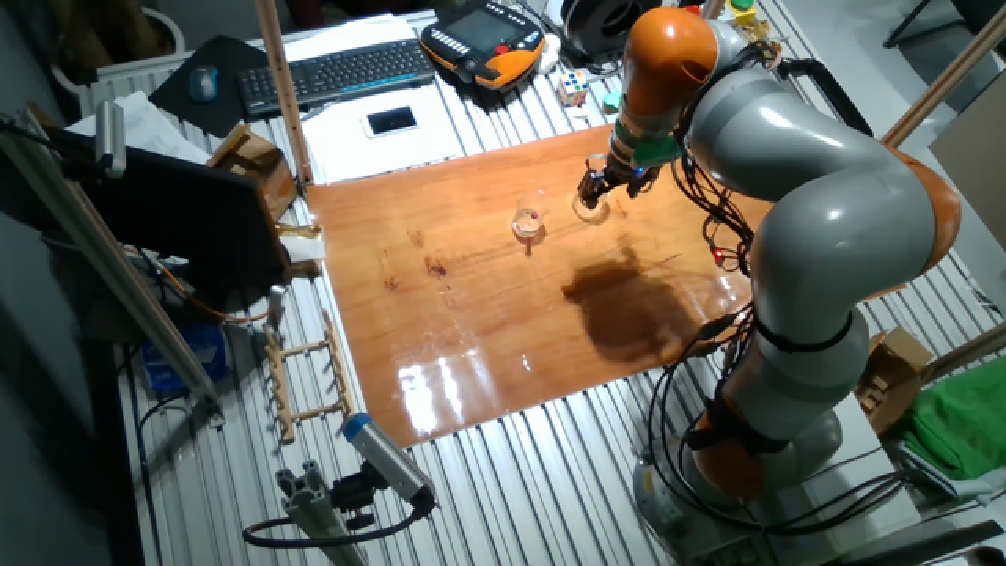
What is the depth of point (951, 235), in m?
0.721
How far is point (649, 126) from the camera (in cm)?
107.7
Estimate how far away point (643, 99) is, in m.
1.026
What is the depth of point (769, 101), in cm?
83.0
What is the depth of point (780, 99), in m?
0.831
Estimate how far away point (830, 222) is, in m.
0.698
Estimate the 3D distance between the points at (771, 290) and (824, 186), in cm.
11.8
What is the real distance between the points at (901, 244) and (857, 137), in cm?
15.6
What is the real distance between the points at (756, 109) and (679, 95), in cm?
18.3
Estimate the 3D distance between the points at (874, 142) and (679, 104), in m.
0.295
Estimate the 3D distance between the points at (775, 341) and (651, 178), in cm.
54.6
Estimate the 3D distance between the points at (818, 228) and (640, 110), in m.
0.421
